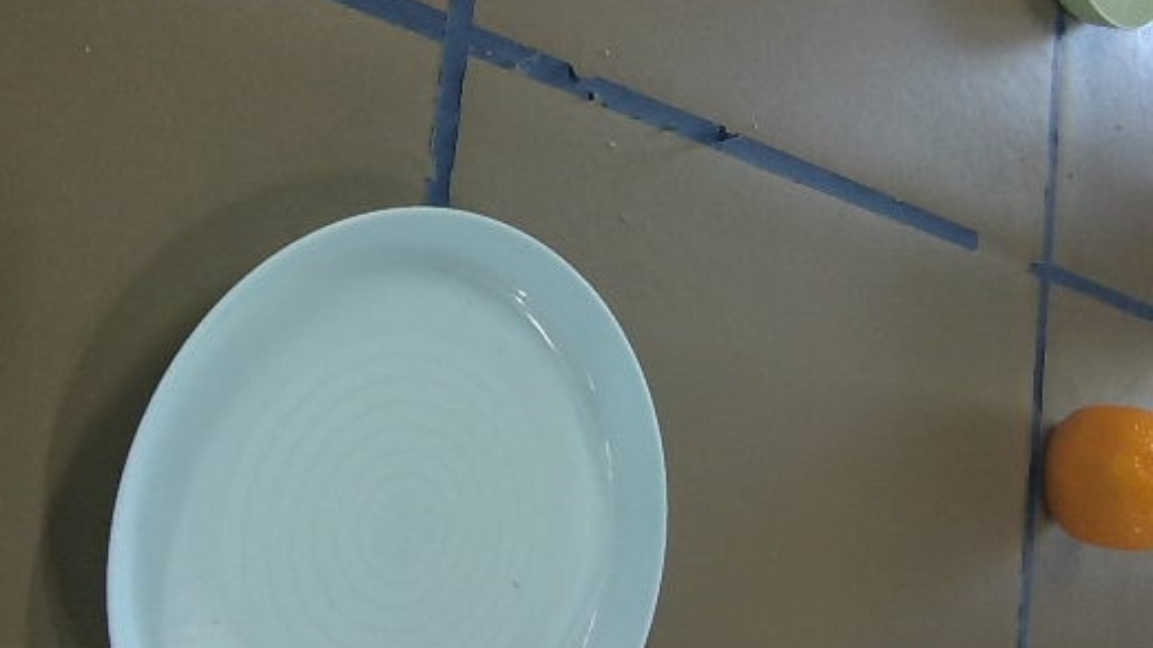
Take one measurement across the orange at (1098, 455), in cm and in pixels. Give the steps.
True span ~ 7.2 cm
Edge pixels: (1098, 405), (1098, 545)
Apparent span = 545 - 405 = 140 px
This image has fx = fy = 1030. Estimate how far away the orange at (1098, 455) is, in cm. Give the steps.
Depth = focal length * true span / apparent span = 1030 * 7.2 / 140 = 53.0 cm
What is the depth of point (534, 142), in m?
0.341
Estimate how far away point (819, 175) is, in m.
0.434
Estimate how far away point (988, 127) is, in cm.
51.8
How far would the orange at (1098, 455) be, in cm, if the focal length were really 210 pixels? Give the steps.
Depth = focal length * true span / apparent span = 210 * 7.2 / 140 = 10.8 cm
